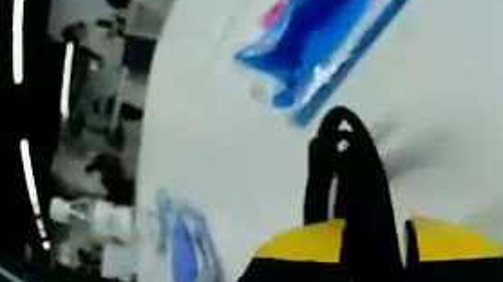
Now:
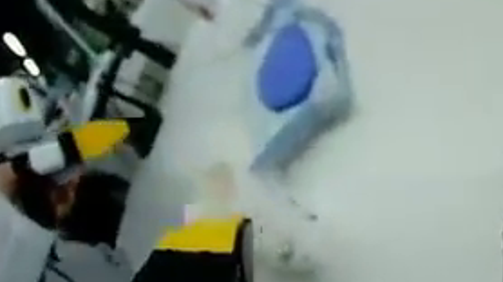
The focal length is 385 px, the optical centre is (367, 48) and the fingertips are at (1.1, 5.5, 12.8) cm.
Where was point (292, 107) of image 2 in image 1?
out of view
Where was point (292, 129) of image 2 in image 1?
out of view
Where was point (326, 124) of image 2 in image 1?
out of view
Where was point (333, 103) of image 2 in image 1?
[211, 280]
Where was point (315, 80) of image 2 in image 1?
[197, 266]
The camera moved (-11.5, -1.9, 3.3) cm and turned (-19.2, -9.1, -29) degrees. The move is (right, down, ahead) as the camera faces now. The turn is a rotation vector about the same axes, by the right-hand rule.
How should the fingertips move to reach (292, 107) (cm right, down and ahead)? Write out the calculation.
In image 1: out of view, so can't triangulate
Estimated depth ≈ 33.4 cm
Right of the camera ≈ -6.7 cm
Down from the camera ≈ 5.2 cm
From the fingertips = (right, down, depth) − fingertips = (-6.7, 5.2, 33.4) − (1.1, 5.5, 12.8) = (-7.8, -0.3, 20.6) cm
Between the fingers? no
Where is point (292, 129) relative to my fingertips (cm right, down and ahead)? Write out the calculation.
In image 1: out of view, so can't triangulate
Estimated depth ≈ 28.9 cm
Right of the camera ≈ -5.9 cm
Down from the camera ≈ 6.3 cm
From the fingertips = (right, down, depth) − fingertips = (-5.9, 6.3, 28.9) − (1.1, 5.5, 12.8) = (-7.0, 0.8, 16.1) cm
Between the fingers? no
